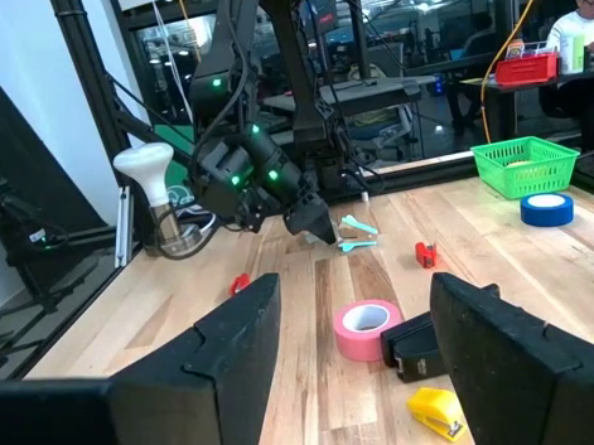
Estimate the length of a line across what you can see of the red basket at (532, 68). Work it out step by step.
Physical size ≈ 31.2 cm
Edges: (496, 74), (556, 66)
Apparent size = sqrt((556 - 496)^2 + (74 - 66)^2) = 61 px
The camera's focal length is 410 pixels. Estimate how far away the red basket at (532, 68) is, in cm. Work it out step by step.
Distance from the camera = focal length * physical size / apparent size = 410 * 31.2 / 61 = 209.7 cm
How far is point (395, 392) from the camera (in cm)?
31.6
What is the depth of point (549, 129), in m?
3.078
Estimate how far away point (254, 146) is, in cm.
50.3
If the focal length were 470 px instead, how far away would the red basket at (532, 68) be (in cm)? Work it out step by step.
Distance from the camera = focal length * physical size / apparent size = 470 * 31.2 / 61 = 240.4 cm
